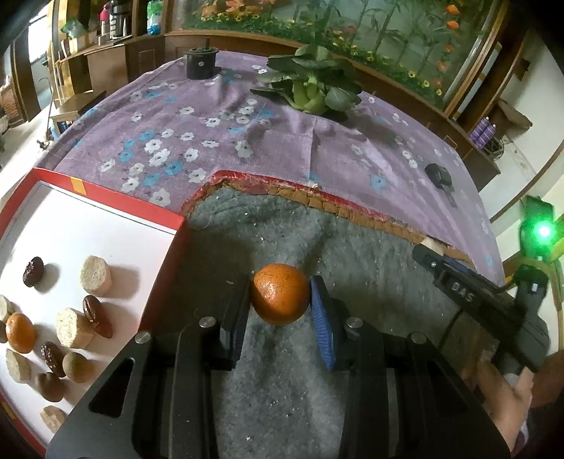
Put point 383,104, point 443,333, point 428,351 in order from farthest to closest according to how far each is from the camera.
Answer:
1. point 383,104
2. point 443,333
3. point 428,351

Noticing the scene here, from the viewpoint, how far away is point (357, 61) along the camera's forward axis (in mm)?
865

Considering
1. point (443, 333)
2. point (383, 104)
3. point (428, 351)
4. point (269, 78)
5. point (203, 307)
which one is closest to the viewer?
point (428, 351)

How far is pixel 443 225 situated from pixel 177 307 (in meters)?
0.347

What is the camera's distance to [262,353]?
0.131 metres

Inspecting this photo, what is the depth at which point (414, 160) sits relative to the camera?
0.346 m

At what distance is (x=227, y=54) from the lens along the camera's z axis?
427 millimetres

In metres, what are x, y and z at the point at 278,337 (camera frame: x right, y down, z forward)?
(-0.001, 0.075, 0.140)

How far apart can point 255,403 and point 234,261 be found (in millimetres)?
107

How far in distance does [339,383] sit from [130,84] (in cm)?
54.3

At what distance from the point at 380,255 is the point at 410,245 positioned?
0.172 feet

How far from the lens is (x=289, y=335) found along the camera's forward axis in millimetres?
143

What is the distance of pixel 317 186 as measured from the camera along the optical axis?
8.65 inches

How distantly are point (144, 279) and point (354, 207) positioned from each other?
20.4 centimetres

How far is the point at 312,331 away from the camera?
0.148m

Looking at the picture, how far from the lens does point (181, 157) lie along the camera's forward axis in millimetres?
213

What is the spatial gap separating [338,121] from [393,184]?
0.484 feet

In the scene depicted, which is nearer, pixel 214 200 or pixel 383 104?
pixel 214 200

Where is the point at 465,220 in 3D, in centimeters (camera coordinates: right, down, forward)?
(34.5, -1.8, 29.4)

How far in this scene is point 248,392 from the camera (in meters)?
0.114

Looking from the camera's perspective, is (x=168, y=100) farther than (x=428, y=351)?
Yes

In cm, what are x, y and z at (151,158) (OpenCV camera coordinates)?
(-14.5, -8.1, 20.5)

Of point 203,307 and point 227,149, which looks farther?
point 227,149
